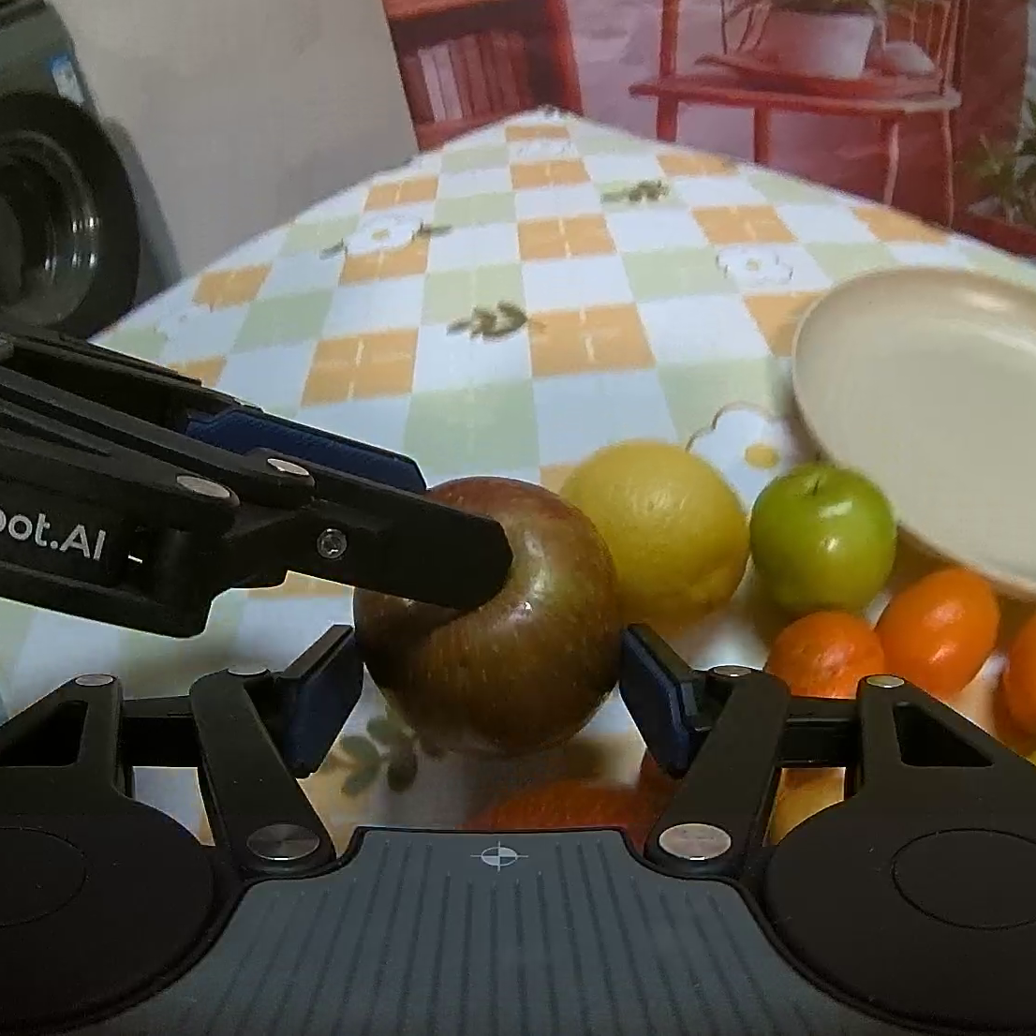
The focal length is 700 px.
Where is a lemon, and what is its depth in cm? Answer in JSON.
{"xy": [671, 522], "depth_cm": 18.0}
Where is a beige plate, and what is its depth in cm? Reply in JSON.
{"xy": [1025, 446], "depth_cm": 22.6}
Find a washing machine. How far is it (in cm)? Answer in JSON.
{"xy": [9, 209], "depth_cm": 95.7}
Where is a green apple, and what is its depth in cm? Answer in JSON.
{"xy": [821, 522], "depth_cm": 17.7}
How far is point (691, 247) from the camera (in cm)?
37.7
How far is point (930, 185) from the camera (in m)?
0.78
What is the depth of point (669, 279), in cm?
35.4
